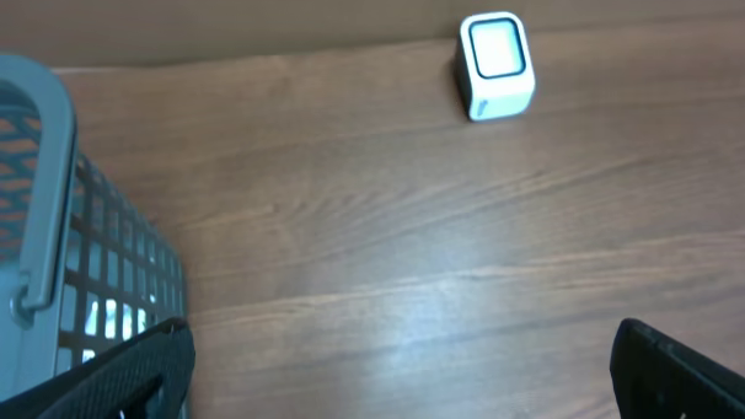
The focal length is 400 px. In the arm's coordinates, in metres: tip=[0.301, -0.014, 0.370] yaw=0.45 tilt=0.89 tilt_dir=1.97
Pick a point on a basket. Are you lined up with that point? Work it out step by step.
Basket: at (91, 270)
Going straight down, the gripper lands at: (372, 373)
Gap right in the picture ≈ -0.190 m
Gap up in the picture ≈ 0.056 m
Picture right, in the arm's axes = (cos(yaw), sin(yaw)) = (cos(0.45), sin(0.45)) = (0.900, 0.435)
Picture up, in the arm's axes = (-sin(yaw), cos(yaw)) = (-0.435, 0.900)
Move = gap right × picture right + gap up × picture up = -0.190 × (0.900, 0.435) + 0.056 × (-0.435, 0.900) = (-0.195, -0.032) m
Target = tip + move = (0.301, -0.014) + (-0.195, -0.032) = (0.106, -0.046) m
Distance to move = √((-0.195)² + (-0.032)²) = 0.198 m
Lined up (within 0.02 m)? 0.198 ≥ 0.02, so no
